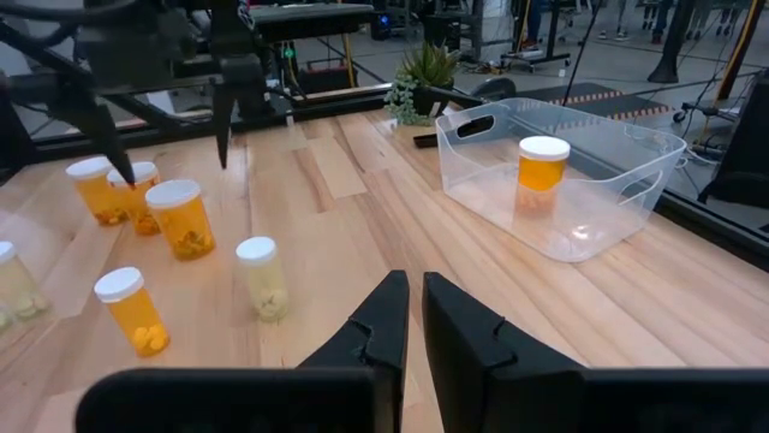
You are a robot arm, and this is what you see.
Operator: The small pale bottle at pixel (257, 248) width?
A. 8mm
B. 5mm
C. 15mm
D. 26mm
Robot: D.
